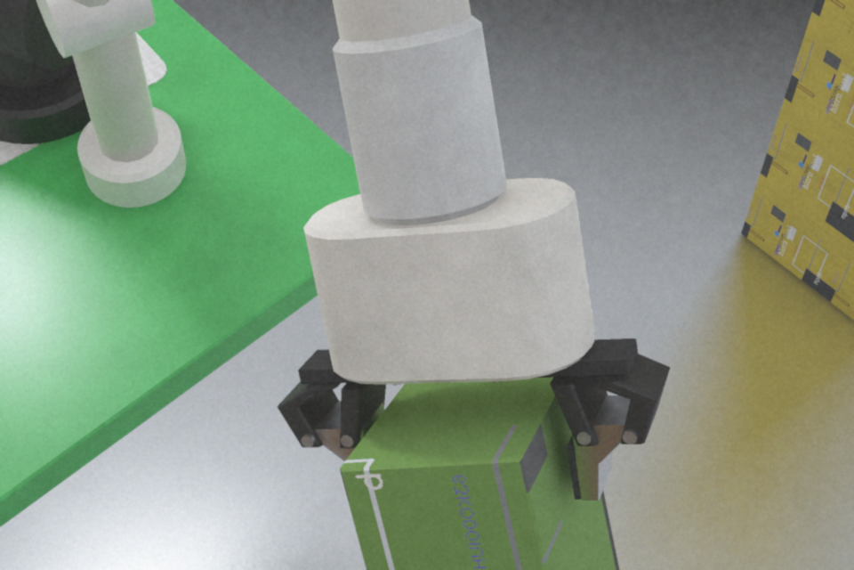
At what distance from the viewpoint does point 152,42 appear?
106.8cm

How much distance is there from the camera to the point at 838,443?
1911 mm

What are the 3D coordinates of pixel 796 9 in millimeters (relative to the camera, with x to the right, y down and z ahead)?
(629, -469, 2384)

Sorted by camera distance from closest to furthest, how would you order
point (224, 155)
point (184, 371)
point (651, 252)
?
point (184, 371) < point (224, 155) < point (651, 252)

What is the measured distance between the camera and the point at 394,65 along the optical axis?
414 mm

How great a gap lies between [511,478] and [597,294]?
1629 millimetres

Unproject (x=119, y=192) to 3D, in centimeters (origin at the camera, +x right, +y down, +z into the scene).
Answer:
(-21.1, -6.3, 96.0)

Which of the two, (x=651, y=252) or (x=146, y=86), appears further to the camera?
(x=651, y=252)

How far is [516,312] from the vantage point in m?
0.430

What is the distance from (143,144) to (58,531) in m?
1.015

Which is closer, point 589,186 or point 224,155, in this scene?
point 224,155

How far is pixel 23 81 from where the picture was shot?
987mm

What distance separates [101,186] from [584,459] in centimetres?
58.7

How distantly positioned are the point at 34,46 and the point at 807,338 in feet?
4.486

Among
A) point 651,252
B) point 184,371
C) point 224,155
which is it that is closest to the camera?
point 184,371

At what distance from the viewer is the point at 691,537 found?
72.05 inches

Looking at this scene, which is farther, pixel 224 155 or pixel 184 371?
pixel 224 155

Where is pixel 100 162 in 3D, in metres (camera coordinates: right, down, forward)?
(-0.223, -0.083, 0.955)

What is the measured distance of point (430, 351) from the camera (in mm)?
444

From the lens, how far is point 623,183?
2.165m

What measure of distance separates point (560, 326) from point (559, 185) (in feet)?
0.152

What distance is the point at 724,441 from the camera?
191.1 centimetres

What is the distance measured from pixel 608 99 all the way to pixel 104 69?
4.851 ft
